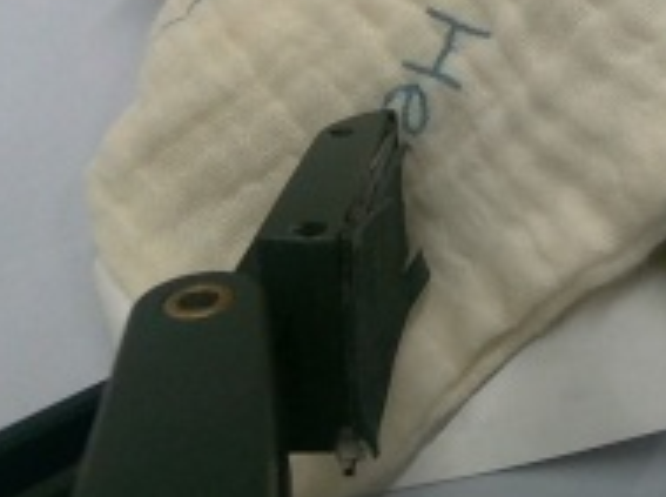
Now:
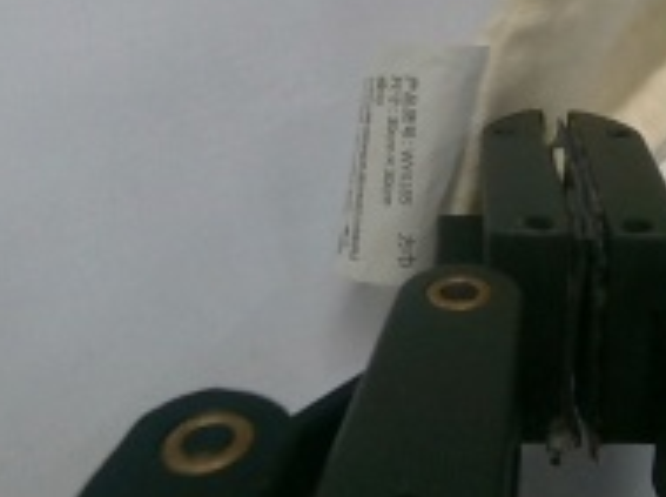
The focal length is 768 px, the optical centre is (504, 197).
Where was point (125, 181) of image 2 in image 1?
hidden
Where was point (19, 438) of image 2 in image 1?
out of view
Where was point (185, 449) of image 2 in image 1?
on the gripper
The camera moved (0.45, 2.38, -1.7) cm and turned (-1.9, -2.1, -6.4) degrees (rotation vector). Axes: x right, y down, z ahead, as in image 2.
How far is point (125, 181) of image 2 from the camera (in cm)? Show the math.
Same point in image 1: hidden, so can't triangulate
Depth by eye ≈ 11.7 cm
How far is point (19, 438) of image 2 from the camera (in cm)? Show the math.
Same point in image 1: out of view, so can't triangulate
Depth by eye ≈ 10.0 cm
